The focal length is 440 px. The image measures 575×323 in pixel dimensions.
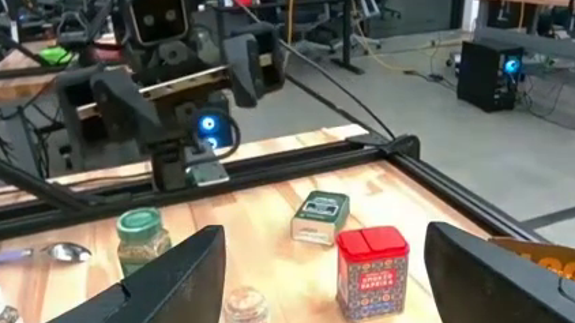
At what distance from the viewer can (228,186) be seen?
70.1 centimetres

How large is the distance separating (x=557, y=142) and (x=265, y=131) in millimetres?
1966

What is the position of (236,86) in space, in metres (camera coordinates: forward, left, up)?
(0.357, 0.041, 0.060)

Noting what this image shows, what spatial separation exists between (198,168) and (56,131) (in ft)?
6.753

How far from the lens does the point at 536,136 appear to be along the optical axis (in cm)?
294.8

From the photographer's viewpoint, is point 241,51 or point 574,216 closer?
point 241,51

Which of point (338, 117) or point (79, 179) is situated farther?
point (338, 117)

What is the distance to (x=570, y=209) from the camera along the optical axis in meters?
2.147

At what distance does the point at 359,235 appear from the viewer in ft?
1.440

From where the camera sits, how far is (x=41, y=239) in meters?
0.610

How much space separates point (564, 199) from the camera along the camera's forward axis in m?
2.228

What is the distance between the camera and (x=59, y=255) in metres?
0.562

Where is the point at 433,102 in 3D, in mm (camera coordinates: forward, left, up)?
(3706, -1224, 490)

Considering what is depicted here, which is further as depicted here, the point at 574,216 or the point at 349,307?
the point at 574,216

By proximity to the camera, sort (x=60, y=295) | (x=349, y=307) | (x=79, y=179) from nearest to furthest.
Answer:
(x=349, y=307)
(x=60, y=295)
(x=79, y=179)

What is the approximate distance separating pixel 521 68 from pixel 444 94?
2.270 ft

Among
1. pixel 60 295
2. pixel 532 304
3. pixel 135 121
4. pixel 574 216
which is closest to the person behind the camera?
pixel 532 304

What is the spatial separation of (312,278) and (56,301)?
28.8 cm

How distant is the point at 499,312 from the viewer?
8.1cm

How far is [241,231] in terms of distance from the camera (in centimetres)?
60.3

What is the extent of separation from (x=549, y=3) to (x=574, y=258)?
10.759 ft

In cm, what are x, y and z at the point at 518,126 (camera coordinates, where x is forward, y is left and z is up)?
(313.6, -164.5, 25.3)
